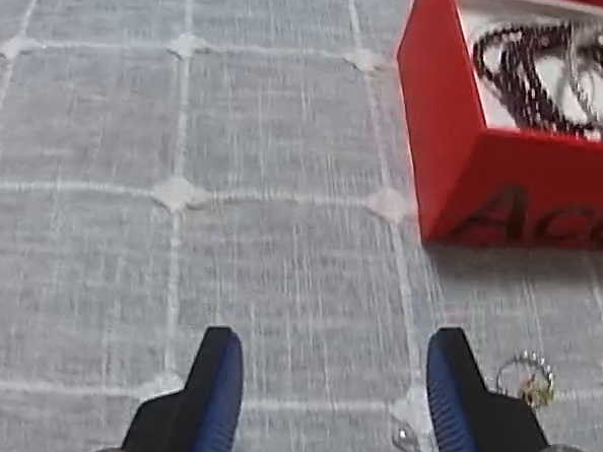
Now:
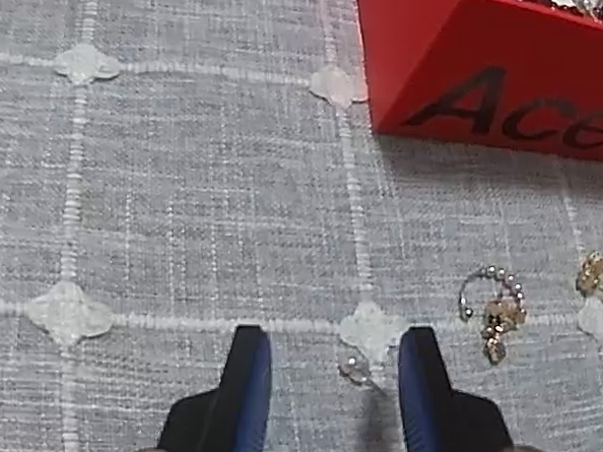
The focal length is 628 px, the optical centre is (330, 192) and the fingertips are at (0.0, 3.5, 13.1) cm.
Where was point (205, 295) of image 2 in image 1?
[282, 382]
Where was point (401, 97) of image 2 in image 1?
[442, 213]
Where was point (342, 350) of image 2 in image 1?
[394, 425]
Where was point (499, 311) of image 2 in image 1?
[532, 389]
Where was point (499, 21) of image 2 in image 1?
[514, 152]
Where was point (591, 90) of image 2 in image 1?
out of view
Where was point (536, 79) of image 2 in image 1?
[555, 192]
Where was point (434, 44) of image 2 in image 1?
[463, 171]
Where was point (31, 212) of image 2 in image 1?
[139, 317]
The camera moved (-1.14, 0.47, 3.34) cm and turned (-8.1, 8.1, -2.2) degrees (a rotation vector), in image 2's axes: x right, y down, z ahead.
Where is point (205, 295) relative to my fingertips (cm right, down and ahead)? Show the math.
In image 1: (282, 382)
Lens distortion: small
With the camera's turn undone = (282, 382) rotated by (8.1, -8.1, 2.2) degrees = (188, 288)
Shift in x = 188 - 205 = -17 px
Pixels from centre = 188 - 330 = -142 px
Depth = (focal length × move right - pixels from centre × move ahead) / shift = (628 × (-1.14) - (-142) × 3.34) / (-17) = (-715.92 - (-474.28)) / (-17) = -241.64 / (-17) = 14.2 cm
Right of the camera = (x - centre x) × depth / focal length = (205 - 330) × 14.2 / 628 = -2.8 cm
Down from the camera = (y - centre y) × depth / focal length = (295 - 192) × 14.2 / 628 = 2.3 cm
From the fingertips = (right, down, depth) - fingertips = (-2.8, 2.3, 14.2) - (0.0, 3.5, 13.1) = (-2.8, -1.2, 1.1) cm
Between the fingers? maybe
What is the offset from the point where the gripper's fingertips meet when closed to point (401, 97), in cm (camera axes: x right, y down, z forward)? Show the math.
In image 1: (442, 213)
Lens distortion: small
With the camera's turn undone = (442, 213) rotated by (8.1, -8.1, 2.2) degrees = (353, 127)
Shift in x = 353 - 401 = -48 px
Pixels from centre = 353 - 330 = 23 px
Depth = (focal length × move right - pixels from centre × move ahead) / shift = (628 × (-1.14) - 23 × 3.34) / (-48) = (-715.92 - 76.82) / (-48) = -792.74 / (-48) = 16.5 cm
Right of the camera = (x - centre x) × depth / focal length = (401 - 330) × 16.5 / 628 = 1.9 cm
Down from the camera = (y - centre y) × depth / focal length = (97 - 192) × 16.5 / 628 = -2.5 cm
From the fingertips = (right, down, depth) - fingertips = (1.9, -2.5, 16.5) - (0.0, 3.5, 13.1) = (1.9, -6.0, 3.4) cm
Between the fingers? no
